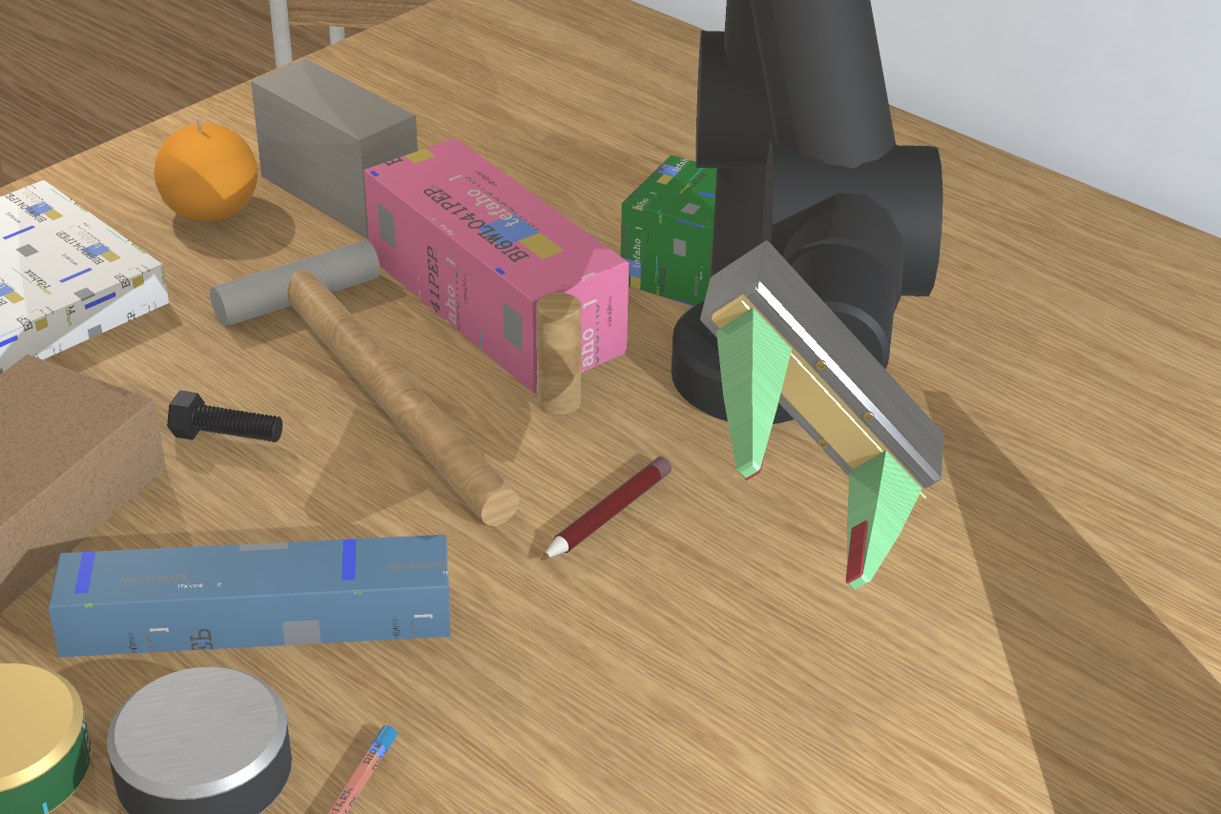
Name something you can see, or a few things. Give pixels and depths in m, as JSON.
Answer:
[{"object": "can", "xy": [200, 744], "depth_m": 0.896}, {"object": "cylinder", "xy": [559, 353], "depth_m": 1.131}]

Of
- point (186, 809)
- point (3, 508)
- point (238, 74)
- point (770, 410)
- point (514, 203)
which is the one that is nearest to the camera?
point (770, 410)

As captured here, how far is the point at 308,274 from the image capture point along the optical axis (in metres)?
1.236

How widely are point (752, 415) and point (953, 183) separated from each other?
2.175ft

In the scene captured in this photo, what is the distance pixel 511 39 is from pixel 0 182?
4.895 feet

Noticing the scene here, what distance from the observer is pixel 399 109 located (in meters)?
1.305

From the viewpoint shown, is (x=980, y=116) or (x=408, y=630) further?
(x=980, y=116)

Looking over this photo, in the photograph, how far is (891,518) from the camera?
32.52 inches

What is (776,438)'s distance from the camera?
45.12 inches

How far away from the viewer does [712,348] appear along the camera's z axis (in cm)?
116.0

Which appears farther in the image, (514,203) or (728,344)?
(514,203)

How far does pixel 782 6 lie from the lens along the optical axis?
950 millimetres

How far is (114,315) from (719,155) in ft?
1.391

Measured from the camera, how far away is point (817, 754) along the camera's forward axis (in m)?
0.944

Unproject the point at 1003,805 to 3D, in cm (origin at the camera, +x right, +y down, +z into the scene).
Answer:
(19.0, 19.4, 91.9)

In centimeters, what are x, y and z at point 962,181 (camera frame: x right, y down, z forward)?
(25.8, -16.6, 139.3)

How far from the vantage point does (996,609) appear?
1.029 metres

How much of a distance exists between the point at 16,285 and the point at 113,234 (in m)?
0.080
